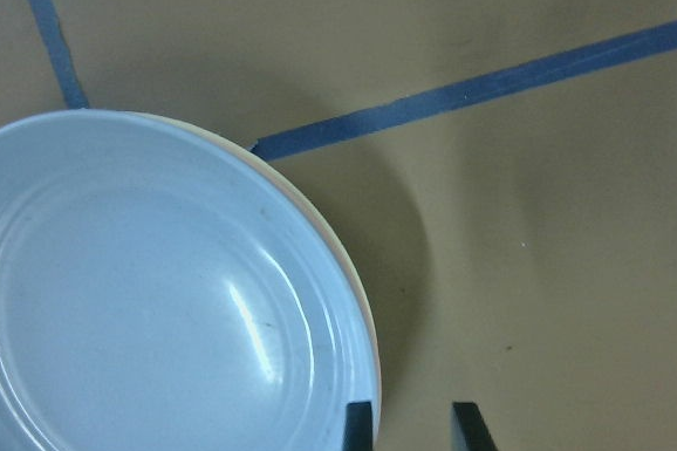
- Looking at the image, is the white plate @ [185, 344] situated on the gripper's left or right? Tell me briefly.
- Left!
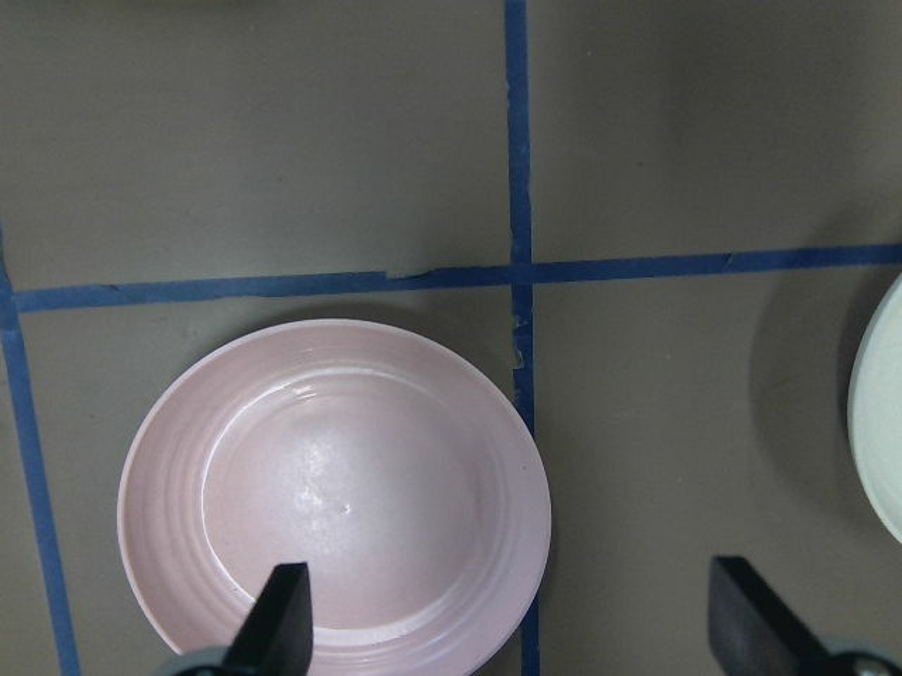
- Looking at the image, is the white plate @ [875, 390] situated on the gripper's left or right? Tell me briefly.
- Right!
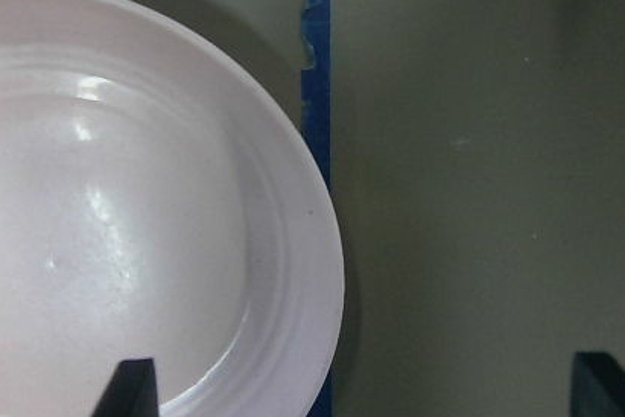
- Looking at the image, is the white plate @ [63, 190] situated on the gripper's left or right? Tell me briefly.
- Left!
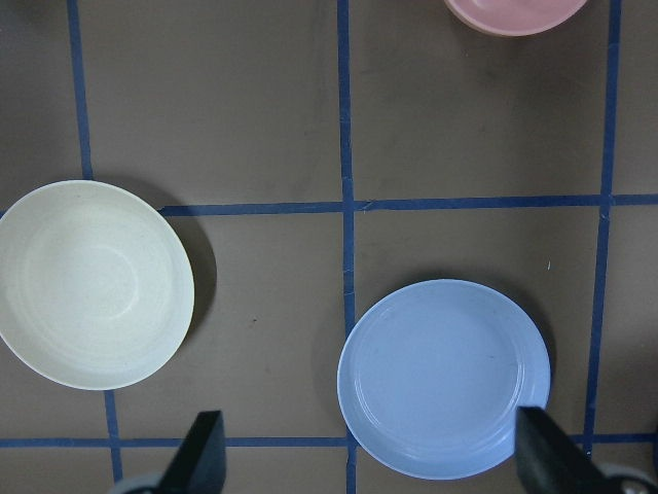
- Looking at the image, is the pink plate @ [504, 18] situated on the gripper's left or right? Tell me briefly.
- Right!
